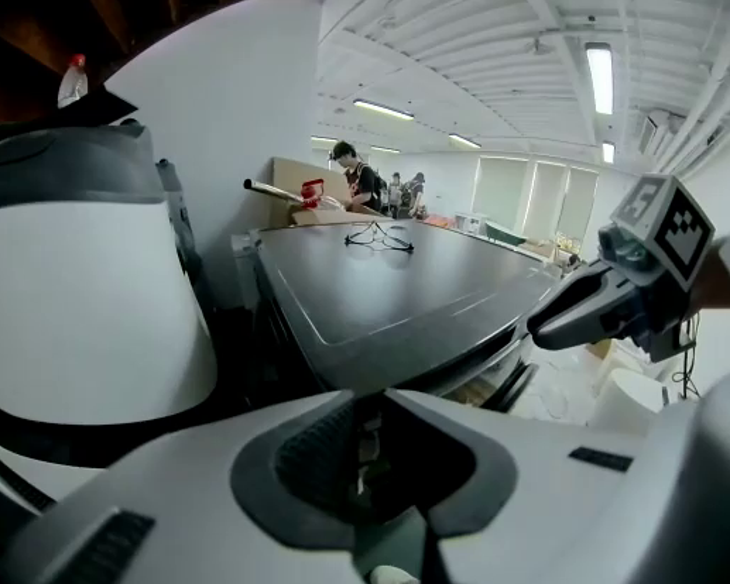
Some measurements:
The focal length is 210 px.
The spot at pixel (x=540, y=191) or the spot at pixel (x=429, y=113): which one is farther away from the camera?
spot at pixel (x=540, y=191)
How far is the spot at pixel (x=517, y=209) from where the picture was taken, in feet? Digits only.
15.5
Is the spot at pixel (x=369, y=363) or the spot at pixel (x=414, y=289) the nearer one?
spot at pixel (x=369, y=363)
